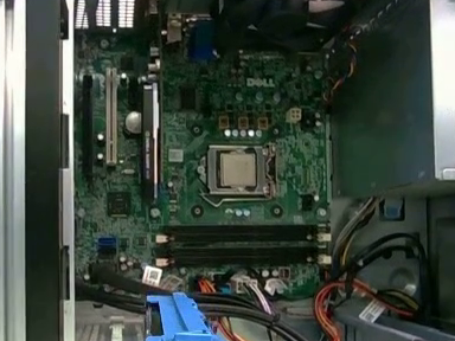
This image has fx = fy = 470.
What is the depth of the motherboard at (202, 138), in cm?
41.4
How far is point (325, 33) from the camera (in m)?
0.363
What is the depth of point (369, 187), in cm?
38.7
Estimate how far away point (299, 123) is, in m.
0.442
